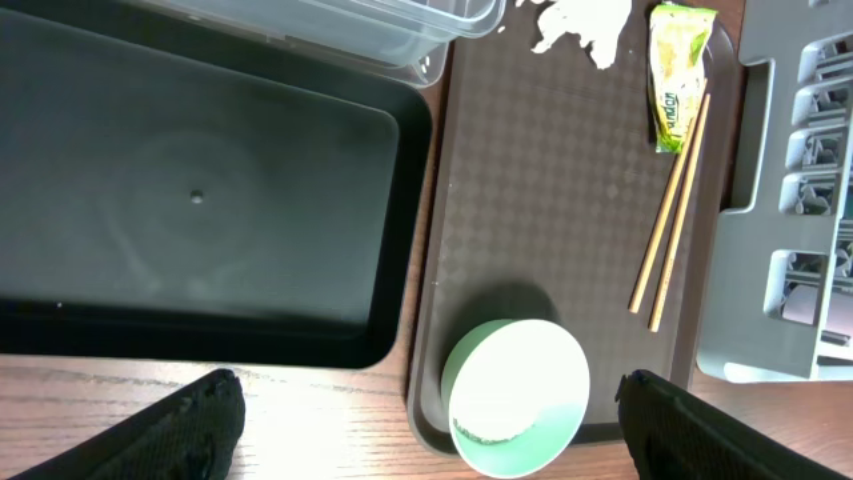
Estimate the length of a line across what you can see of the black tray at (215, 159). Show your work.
Real size ≈ 19.3 cm
Edges: (202, 359), (216, 32)
Apparent size = √((216 − 202)² + (359 − 32)²) = 327 px
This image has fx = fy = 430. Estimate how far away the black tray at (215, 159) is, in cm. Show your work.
Distance = focal length × real size / apparent size = 430 × 19.3 / 327 = 25.4 cm
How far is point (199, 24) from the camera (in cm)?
24.2
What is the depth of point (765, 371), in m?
0.40
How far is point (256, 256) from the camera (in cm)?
28.6
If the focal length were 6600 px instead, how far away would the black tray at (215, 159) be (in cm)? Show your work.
Distance = focal length × real size / apparent size = 6600 × 19.3 / 327 = 389.5 cm
